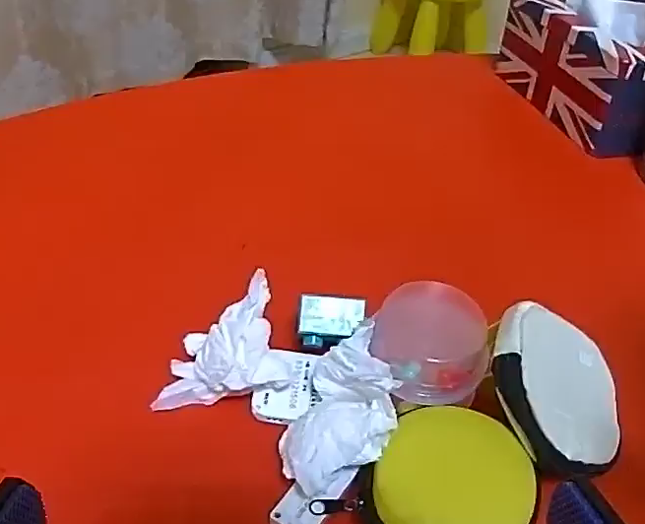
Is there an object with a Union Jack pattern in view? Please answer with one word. Yes
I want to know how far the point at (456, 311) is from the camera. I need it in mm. 272 mm
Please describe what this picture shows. The picture shows a tabletop holding crumpled white tissues or plastic, a translucent round container, zippered pouches and several other small items, with a box bearing a flag design near the far edge.
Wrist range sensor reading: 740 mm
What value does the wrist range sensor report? 740 mm
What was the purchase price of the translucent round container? The photo cannot show that.
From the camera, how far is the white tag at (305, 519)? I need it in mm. 231 mm
